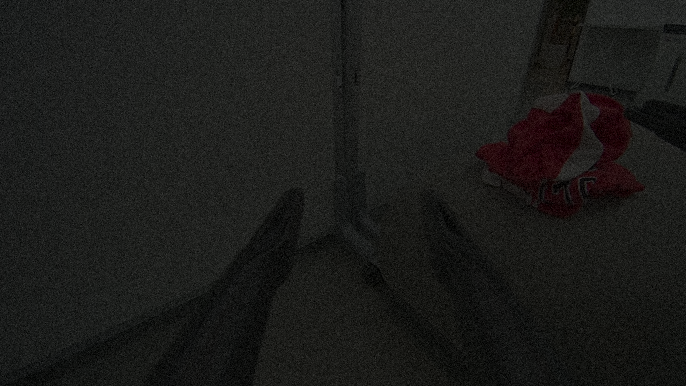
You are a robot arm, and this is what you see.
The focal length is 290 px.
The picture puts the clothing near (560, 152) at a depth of 37.9 cm.
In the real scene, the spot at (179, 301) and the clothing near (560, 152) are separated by 72.7 cm, point to point.
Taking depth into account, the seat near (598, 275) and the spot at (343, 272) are 54.8 cm apart.
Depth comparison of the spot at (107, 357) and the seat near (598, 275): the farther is the spot at (107, 357).
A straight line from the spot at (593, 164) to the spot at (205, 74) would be 58.4 cm long.
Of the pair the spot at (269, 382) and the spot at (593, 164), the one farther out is the spot at (269, 382).
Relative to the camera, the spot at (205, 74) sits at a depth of 48.1 cm.
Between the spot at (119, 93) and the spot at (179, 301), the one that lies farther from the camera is the spot at (179, 301).
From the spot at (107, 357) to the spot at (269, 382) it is 33.0 cm.
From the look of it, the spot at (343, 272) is 77.2 cm from the camera.
